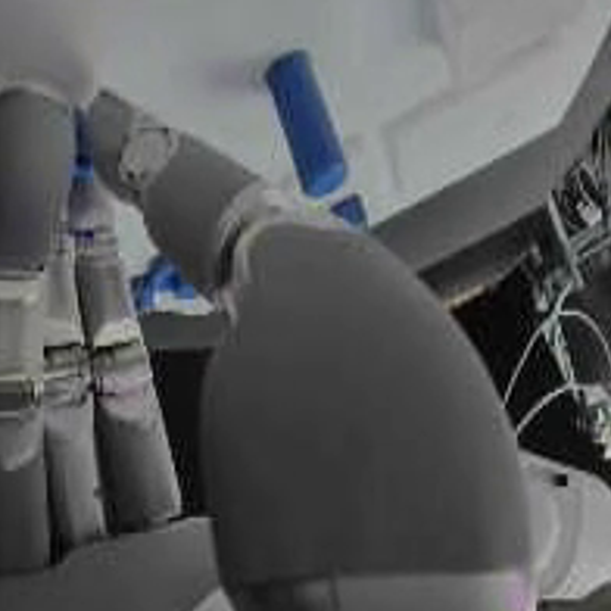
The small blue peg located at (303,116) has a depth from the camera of 0.129 m.
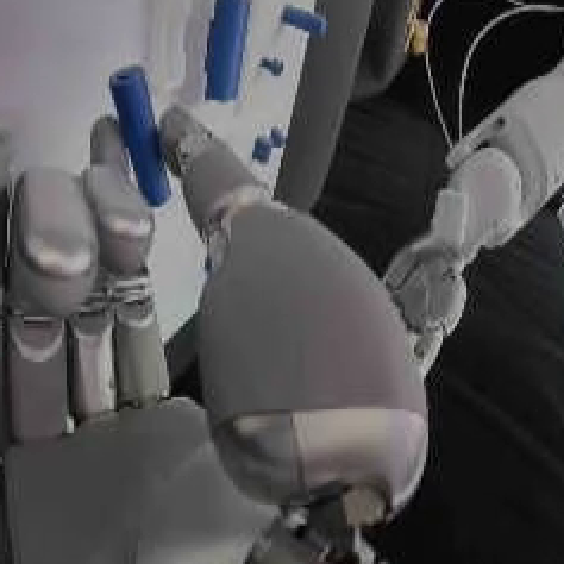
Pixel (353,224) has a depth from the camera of 1.594 m.
